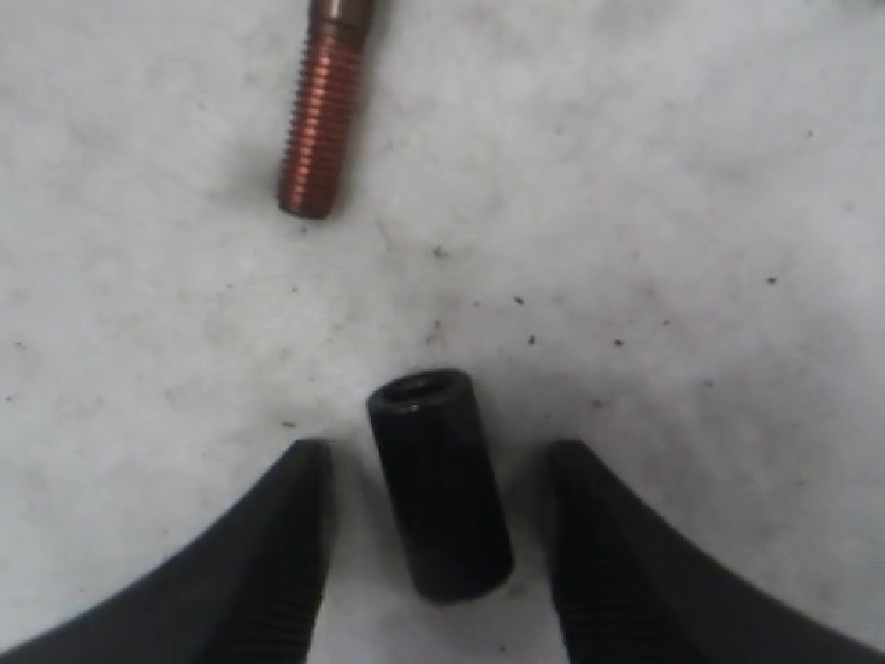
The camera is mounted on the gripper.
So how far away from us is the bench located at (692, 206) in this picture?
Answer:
The range from the camera to the bench is 11.6 centimeters.
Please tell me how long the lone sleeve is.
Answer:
The longest visible dimension of the lone sleeve is 3.8 centimeters.
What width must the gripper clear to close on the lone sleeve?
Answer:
The lone sleeve is approximately 1.7 centimeters in width.
